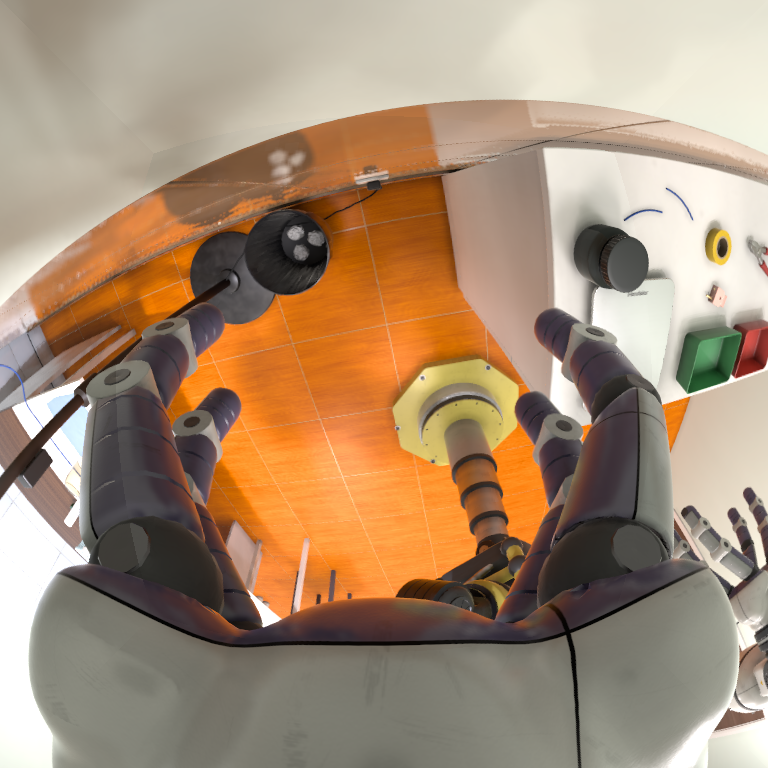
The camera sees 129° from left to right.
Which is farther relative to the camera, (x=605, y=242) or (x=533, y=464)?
(x=533, y=464)

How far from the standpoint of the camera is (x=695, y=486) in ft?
4.814

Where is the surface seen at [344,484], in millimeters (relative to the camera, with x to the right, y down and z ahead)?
(-212, 539, 1767)

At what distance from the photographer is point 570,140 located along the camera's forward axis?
0.340 m

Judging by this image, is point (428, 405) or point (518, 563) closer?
point (518, 563)

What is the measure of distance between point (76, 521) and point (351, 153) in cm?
164.6

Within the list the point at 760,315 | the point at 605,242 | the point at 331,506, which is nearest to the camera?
the point at 605,242

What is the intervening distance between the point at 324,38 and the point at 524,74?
11.2 centimetres

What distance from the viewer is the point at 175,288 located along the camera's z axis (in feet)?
3.921

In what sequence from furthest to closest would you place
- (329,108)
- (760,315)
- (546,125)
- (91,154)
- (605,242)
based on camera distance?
(760,315)
(605,242)
(546,125)
(329,108)
(91,154)

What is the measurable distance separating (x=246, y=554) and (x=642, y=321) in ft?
7.861

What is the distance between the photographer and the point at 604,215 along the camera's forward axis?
1.153 ft

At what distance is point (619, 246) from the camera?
11.93 inches

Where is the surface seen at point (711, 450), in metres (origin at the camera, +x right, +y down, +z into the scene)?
(1.939, 0.394, 1.326)

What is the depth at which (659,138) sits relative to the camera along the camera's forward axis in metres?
0.230

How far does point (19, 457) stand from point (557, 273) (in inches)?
33.56

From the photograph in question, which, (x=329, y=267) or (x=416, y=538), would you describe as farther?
(x=416, y=538)

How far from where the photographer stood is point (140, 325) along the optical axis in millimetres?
1271

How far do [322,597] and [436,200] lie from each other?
3.043 m

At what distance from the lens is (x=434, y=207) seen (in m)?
1.073

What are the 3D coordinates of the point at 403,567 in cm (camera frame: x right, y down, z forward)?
(14.4, 135.3, 226.3)

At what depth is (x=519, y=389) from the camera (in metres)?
1.464

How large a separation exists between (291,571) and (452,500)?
1451 millimetres
